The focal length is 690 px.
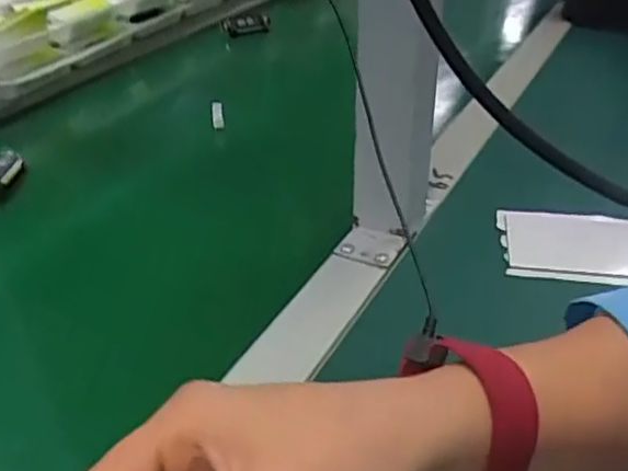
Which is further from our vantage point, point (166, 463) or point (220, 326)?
point (220, 326)

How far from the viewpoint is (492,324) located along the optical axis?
45.2 cm

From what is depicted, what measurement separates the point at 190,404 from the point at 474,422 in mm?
92

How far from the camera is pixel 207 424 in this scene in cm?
21.5

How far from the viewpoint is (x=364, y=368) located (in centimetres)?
41.7

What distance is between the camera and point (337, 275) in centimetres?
44.1

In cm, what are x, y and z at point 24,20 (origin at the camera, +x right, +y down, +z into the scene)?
(-30.2, -22.5, 72.9)

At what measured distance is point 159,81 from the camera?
99.9 centimetres

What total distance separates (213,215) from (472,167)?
413 millimetres

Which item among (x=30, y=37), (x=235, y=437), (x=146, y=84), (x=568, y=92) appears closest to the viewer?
(x=235, y=437)

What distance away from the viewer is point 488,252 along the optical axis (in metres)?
0.451

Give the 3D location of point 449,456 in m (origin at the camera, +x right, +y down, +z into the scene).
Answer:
(0.044, 0.071, 0.218)

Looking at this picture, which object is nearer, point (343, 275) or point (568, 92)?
point (343, 275)

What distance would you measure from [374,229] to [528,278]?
0.108 m

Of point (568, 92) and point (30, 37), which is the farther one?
point (568, 92)

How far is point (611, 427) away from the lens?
0.247 meters

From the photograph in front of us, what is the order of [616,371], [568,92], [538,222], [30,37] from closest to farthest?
[616,371], [538,222], [30,37], [568,92]

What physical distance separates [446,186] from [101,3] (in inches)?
21.45

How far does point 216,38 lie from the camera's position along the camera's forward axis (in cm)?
95.6

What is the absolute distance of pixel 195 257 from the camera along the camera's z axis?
928 millimetres

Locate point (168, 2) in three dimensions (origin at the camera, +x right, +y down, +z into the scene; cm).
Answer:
(-19.9, -31.8, 94.7)

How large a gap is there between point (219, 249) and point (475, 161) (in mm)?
456
